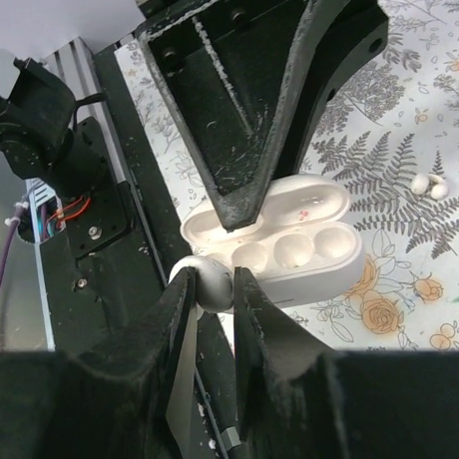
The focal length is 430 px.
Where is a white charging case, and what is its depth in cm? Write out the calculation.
Position in the image: (298, 248)
Opposite edges: (263, 206), (289, 305)
Apparent span = √((289 - 263)² + (305 - 206)²) = 102 px
Real span ≈ 3.8 cm
Depth = focal length · real span / apparent span = 430 · 3.8 / 102 = 16.0 cm
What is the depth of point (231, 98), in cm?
16.3
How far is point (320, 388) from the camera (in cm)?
3.5
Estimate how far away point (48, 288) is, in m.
0.450
